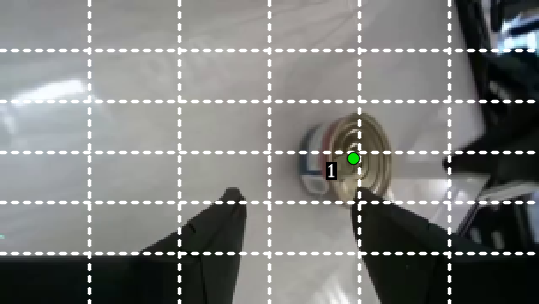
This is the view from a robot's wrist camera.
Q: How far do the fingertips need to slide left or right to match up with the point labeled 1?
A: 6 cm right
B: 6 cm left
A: A
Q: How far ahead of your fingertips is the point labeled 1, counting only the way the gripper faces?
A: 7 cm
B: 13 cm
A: B
